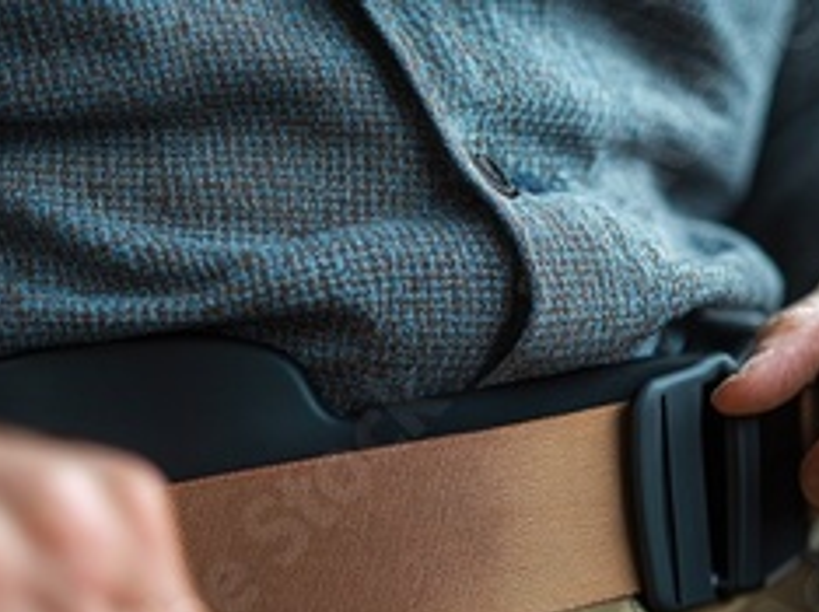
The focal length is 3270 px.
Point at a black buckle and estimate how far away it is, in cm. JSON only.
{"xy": [708, 491], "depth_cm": 83.4}
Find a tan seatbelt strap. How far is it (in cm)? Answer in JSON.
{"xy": [376, 554], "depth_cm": 76.7}
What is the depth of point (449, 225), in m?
0.796
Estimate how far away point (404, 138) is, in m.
0.796
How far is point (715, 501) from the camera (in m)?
0.837
